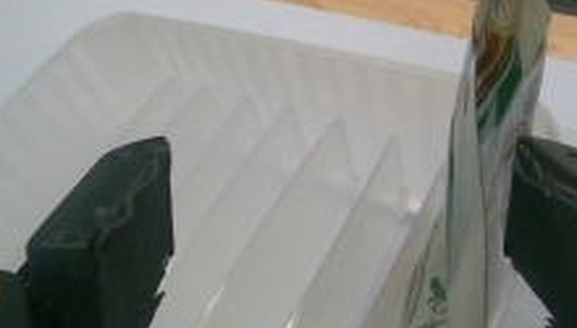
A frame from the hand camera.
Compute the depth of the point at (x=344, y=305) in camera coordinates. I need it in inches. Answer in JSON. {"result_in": 8.9}
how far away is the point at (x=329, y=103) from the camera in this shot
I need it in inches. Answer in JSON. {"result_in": 10.1}
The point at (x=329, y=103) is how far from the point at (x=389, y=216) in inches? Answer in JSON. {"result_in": 2.2}
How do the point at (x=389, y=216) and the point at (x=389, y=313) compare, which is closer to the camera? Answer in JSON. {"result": "point at (x=389, y=313)"}
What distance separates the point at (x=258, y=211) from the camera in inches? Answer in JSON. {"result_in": 10.5}
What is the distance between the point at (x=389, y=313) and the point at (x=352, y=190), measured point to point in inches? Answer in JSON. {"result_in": 3.5}
